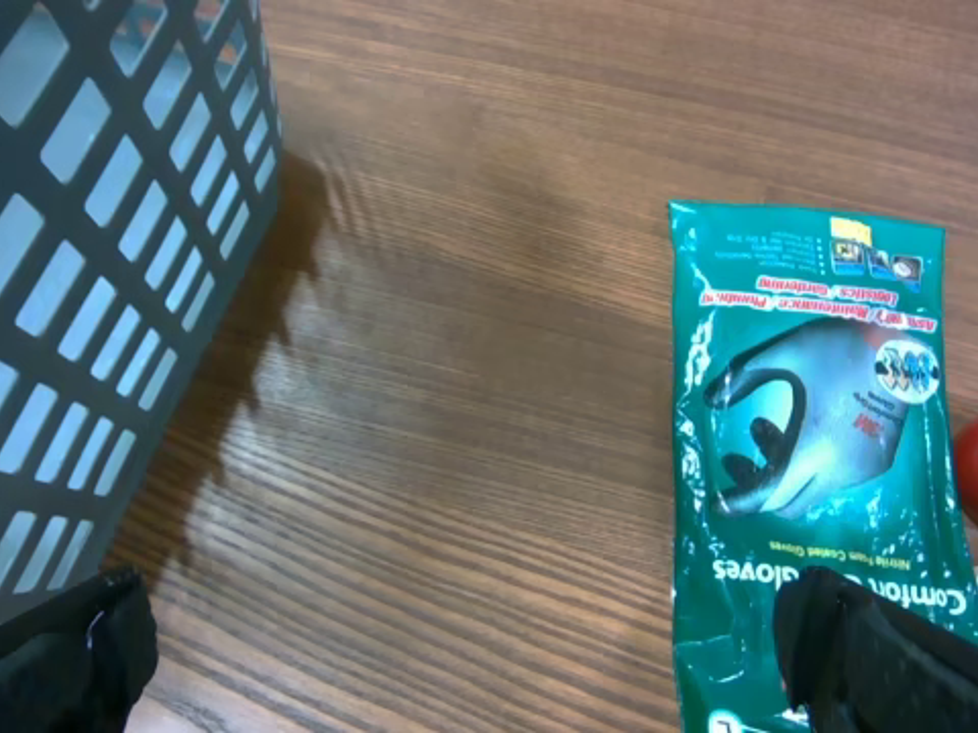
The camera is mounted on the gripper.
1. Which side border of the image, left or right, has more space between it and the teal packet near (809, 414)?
left
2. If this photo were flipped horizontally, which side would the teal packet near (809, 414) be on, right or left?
left
